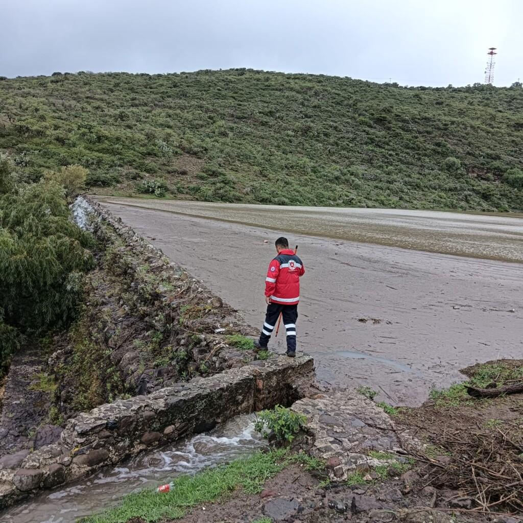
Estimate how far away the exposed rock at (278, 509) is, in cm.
369.7
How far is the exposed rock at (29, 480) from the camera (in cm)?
408.6
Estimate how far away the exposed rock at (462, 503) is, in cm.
347.9
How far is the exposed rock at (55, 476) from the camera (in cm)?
425.0
